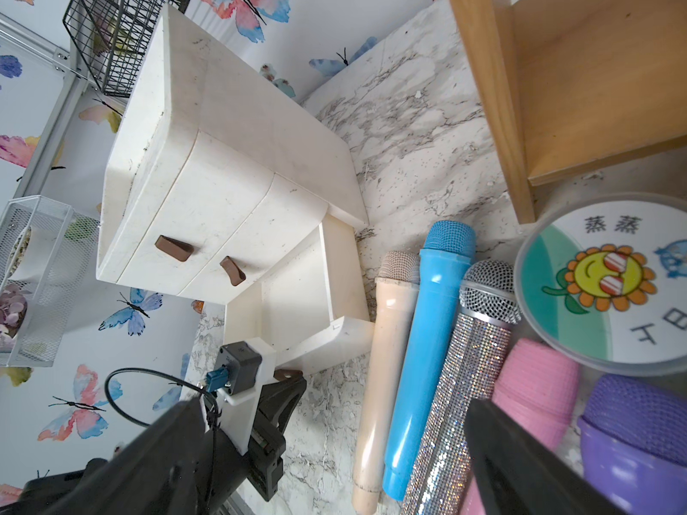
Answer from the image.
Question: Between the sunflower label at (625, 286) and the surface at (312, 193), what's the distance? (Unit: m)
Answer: approximately 0.262 m

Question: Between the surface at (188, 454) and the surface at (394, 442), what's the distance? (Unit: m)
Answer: approximately 0.213 m

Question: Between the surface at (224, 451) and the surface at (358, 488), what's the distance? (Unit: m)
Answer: approximately 0.126 m

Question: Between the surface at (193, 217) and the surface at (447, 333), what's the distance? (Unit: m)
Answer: approximately 0.274 m

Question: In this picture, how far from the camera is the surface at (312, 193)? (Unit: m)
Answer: approximately 0.328 m

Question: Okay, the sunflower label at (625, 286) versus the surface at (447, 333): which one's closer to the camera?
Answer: the sunflower label at (625, 286)

